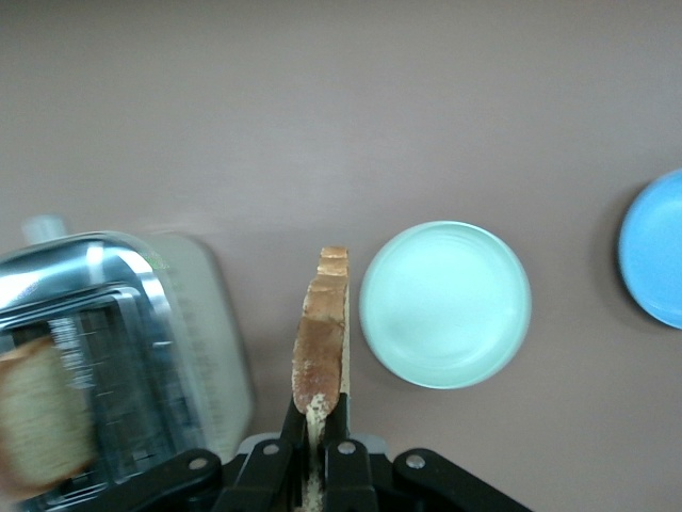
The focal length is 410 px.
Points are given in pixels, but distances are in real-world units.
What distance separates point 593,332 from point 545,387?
0.093 meters

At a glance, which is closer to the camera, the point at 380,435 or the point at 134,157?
the point at 134,157

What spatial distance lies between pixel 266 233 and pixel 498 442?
1.283ft

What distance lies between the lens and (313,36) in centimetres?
48.4

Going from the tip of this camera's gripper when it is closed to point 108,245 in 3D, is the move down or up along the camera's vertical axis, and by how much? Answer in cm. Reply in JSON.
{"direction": "up", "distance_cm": 7.3}

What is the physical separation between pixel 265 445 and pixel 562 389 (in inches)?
20.28

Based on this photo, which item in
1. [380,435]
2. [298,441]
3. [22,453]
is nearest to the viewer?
[298,441]

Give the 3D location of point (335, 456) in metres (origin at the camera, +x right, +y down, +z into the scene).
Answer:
(-0.003, 0.054, 0.114)

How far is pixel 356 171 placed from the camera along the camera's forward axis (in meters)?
0.495

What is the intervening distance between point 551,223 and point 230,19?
456 millimetres

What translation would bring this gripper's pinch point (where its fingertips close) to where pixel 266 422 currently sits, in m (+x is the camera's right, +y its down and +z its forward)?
(-0.085, 0.136, 0.340)

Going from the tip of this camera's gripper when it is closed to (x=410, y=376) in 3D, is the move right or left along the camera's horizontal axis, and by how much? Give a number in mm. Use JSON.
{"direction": "right", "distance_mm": 90}

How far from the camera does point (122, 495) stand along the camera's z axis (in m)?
0.096

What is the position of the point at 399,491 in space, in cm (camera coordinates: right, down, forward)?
(1.4, 6.0, 10.6)

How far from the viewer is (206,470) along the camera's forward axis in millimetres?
106

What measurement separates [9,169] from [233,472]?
532mm

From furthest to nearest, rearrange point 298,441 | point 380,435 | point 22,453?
point 380,435
point 22,453
point 298,441

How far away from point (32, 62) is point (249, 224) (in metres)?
0.306

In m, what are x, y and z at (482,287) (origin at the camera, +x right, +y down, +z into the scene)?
(0.168, 0.033, 0.503)

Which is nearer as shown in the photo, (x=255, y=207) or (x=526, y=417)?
(x=255, y=207)

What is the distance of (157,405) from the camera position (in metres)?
0.316

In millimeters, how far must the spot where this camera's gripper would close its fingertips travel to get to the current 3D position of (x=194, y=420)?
199

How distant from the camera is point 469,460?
0.521m

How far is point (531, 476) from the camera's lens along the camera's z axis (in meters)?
0.526

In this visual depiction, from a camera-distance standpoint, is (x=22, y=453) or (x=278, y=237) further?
(x=278, y=237)

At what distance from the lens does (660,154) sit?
0.513 meters

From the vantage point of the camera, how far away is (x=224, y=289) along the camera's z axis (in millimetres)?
490
